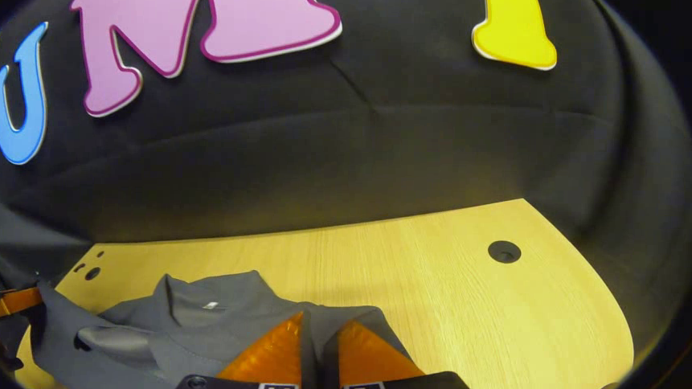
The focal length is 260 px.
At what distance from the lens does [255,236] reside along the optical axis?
0.443 m

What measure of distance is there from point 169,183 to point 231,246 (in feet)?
0.558

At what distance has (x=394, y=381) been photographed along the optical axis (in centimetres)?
6.4

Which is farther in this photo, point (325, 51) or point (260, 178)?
point (260, 178)

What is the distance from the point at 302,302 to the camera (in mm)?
298

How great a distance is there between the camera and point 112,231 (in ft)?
1.324

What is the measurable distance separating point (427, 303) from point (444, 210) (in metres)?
0.211

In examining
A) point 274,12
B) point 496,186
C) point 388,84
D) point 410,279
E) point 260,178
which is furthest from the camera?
point 496,186

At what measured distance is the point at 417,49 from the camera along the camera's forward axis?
249 millimetres

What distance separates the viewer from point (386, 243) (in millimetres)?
386

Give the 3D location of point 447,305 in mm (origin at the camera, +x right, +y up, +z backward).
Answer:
(123, -144, -262)

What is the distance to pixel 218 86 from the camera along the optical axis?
253 mm

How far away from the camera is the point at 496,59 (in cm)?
25.1

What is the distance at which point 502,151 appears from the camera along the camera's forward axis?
0.354 m

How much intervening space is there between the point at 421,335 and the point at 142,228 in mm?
550

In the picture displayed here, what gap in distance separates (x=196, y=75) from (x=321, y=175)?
22.8 centimetres

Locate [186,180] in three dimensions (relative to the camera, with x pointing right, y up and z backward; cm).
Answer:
(-24.2, 2.7, -34.1)

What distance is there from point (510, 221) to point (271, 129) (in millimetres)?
411

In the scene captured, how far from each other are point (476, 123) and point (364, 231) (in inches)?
10.20

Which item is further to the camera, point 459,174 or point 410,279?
point 459,174

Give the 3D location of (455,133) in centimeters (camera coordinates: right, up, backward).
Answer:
(15.5, 9.7, -33.0)

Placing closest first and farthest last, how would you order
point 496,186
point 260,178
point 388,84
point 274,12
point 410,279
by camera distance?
point 274,12
point 388,84
point 410,279
point 260,178
point 496,186

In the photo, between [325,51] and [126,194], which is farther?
[126,194]
